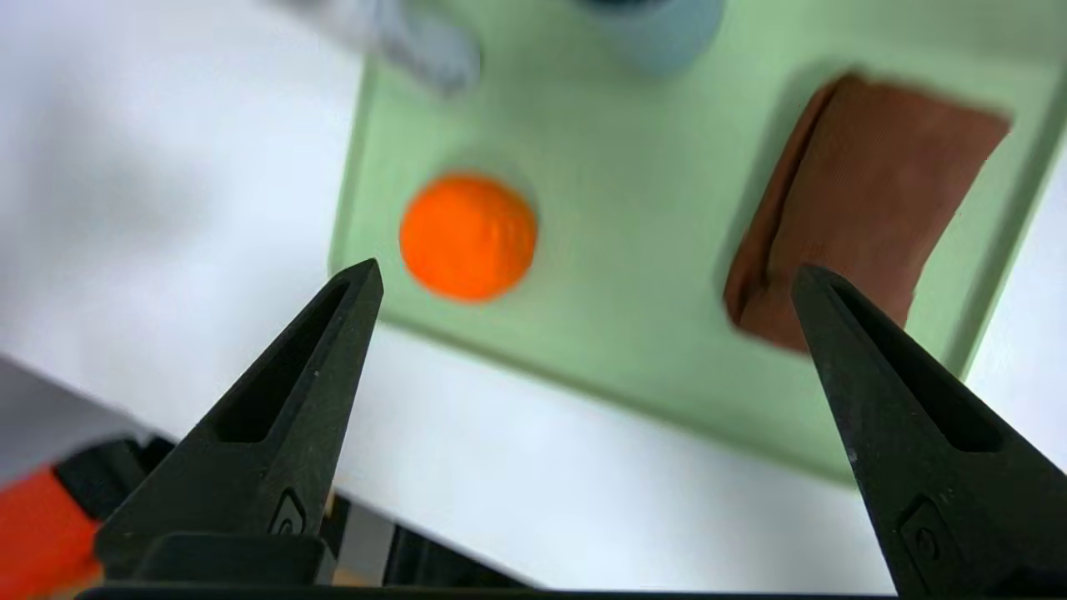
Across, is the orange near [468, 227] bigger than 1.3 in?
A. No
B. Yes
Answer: B. Yes
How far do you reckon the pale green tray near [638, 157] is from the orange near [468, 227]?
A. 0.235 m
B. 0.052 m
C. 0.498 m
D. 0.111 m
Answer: D. 0.111 m
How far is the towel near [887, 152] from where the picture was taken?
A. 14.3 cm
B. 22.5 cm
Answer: B. 22.5 cm
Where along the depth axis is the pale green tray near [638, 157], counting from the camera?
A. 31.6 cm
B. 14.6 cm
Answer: A. 31.6 cm
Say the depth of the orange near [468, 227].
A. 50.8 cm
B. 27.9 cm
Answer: B. 27.9 cm
